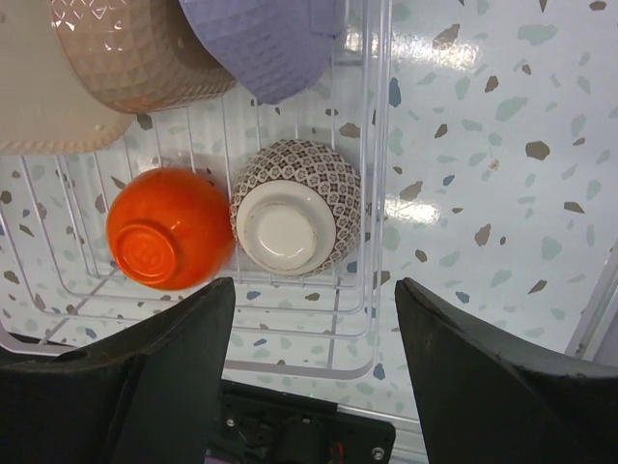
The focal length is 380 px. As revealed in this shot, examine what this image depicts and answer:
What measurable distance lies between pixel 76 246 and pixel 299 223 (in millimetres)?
278

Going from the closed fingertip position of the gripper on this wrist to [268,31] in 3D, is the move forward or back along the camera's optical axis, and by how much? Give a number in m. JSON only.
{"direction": "forward", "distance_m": 0.028}

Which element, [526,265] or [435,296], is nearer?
[435,296]

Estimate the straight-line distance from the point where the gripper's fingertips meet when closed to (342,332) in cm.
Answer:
25.4

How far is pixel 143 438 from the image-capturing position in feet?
0.239

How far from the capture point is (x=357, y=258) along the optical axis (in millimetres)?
357

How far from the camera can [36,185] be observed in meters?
0.379

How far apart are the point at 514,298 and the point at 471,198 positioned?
0.349ft

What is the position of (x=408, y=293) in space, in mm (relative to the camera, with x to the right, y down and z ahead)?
(31, 19, 129)

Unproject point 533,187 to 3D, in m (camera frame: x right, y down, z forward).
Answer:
(0.179, -0.042, 0.312)

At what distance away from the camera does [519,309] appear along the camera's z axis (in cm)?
35.3

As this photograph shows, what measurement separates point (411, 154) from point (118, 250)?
0.818ft

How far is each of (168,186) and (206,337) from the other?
0.211m

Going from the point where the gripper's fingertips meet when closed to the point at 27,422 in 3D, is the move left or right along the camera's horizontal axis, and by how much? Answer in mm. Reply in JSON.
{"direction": "left", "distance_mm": 36}

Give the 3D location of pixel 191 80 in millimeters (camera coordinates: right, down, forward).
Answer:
(-64, -80, 193)

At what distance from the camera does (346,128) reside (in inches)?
12.45

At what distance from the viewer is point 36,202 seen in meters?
0.385

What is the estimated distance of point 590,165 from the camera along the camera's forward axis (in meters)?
0.300

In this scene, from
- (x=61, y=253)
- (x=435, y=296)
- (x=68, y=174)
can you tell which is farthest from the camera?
(x=61, y=253)

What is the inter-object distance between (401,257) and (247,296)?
15.9 centimetres

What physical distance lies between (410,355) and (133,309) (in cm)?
37.8

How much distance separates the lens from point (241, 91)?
31.8 centimetres

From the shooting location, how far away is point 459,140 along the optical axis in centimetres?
30.7

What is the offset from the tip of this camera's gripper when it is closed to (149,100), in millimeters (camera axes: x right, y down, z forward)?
(-83, -88, 42)

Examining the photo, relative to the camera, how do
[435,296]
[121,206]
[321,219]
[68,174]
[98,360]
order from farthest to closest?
[68,174] > [121,206] > [321,219] > [435,296] > [98,360]
